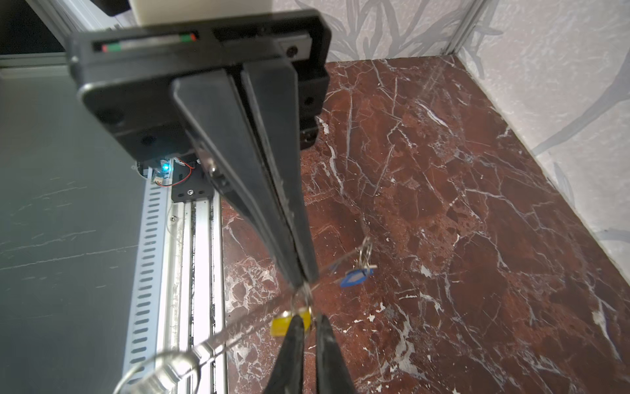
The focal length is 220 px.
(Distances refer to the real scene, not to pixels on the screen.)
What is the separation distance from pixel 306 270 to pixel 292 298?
0.67 inches

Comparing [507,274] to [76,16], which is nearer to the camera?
[507,274]

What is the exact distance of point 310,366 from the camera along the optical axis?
313mm

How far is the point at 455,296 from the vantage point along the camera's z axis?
370 mm

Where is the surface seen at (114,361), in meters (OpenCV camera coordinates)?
(-0.259, 0.205, 0.298)

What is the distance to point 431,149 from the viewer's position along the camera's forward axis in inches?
19.90

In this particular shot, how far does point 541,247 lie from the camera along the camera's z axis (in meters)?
0.421

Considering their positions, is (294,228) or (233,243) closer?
(294,228)

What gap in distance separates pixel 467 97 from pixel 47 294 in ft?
3.085

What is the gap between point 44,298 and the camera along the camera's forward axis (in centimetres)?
32.2

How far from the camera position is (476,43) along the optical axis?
0.648 meters

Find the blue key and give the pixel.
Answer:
(354, 277)

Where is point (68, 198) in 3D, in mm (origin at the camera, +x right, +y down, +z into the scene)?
(-419, 0, 390)

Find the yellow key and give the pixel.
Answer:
(283,326)

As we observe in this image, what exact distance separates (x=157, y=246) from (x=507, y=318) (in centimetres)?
58.5

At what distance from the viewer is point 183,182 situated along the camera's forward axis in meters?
0.415

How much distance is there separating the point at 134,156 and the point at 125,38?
0.153 feet

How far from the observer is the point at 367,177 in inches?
18.07

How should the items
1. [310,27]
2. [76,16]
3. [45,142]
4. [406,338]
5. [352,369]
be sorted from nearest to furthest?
1. [310,27]
2. [352,369]
3. [406,338]
4. [45,142]
5. [76,16]
